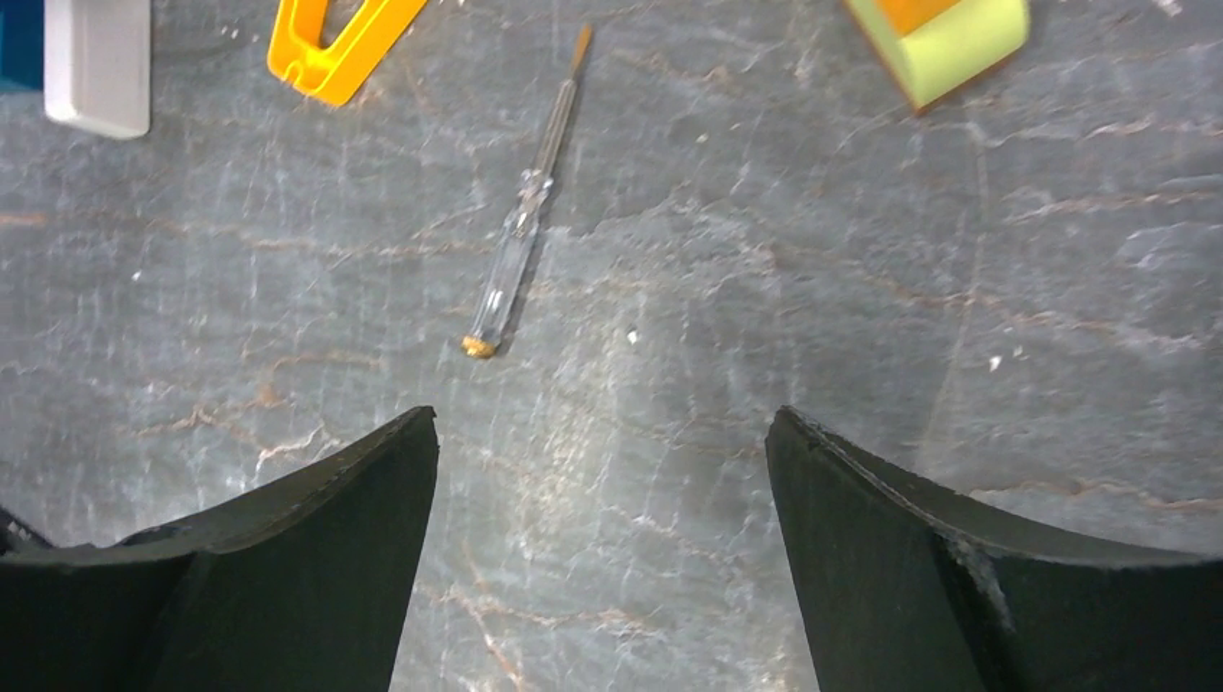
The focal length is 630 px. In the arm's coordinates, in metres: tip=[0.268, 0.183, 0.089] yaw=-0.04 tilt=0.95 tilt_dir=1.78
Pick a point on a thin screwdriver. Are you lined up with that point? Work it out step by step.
Thin screwdriver: pixel (527, 216)
Where the gripper would land, going straight down: (677, 398)
Offset right in the image: about -0.056 m
Offset up in the image: about 0.069 m
Image right, in the arm's axes = (cos(yaw), sin(yaw)) = (cos(-0.04), sin(-0.04)) = (0.999, -0.040)
Image up, in the arm's axes = (-sin(yaw), cos(yaw)) = (0.040, 0.999)
Move = offset right * image right + offset up * image up = -0.056 * (0.999, -0.040) + 0.069 * (0.040, 0.999) = (-0.053, 0.071) m
Goal = tip + move = (0.268, 0.183) + (-0.053, 0.071) = (0.215, 0.254) m
Distance to move = sqrt((-0.053)^2 + 0.071^2) = 0.089 m
Lined up (within 0.02 m)? 0.089 >= 0.02, so no
